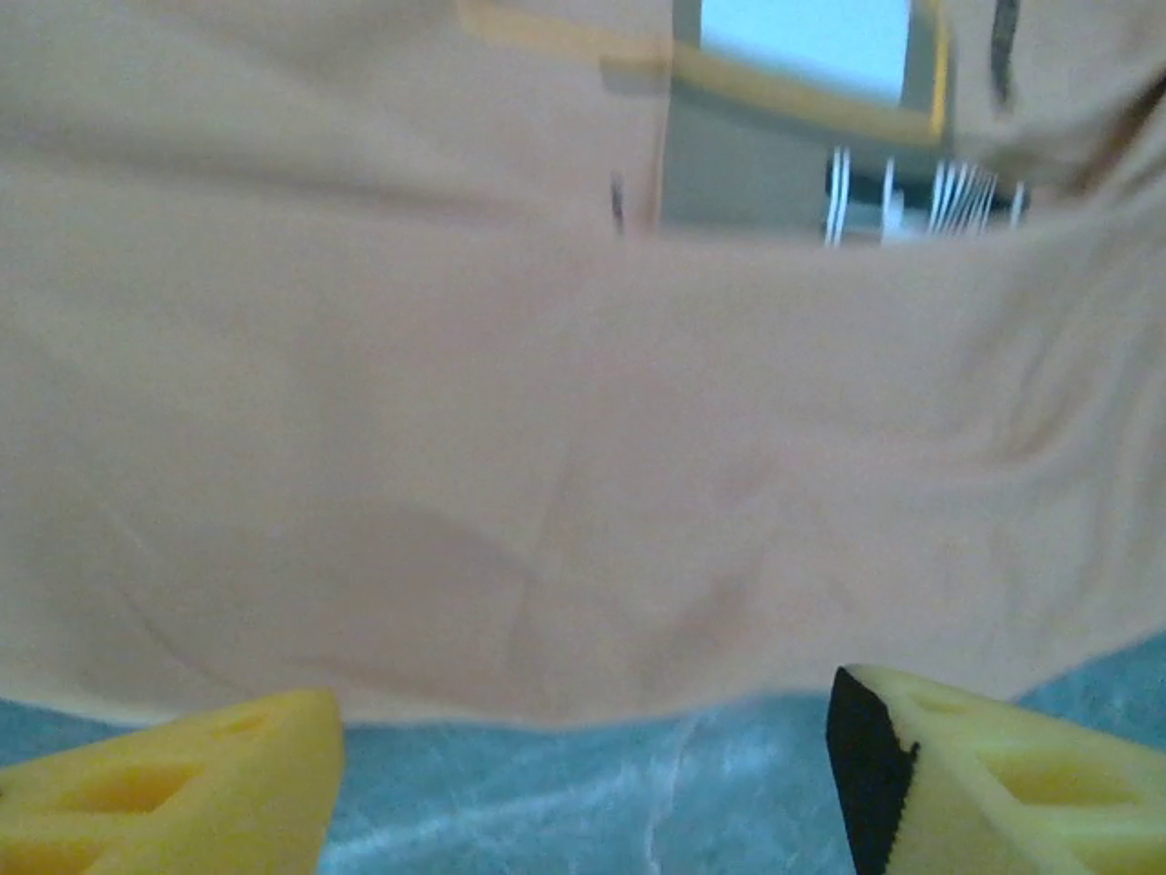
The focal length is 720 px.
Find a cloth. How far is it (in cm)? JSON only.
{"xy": [361, 423], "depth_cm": 15.3}
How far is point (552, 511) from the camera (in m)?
0.165
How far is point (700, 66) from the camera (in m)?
0.180
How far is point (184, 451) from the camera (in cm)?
14.2
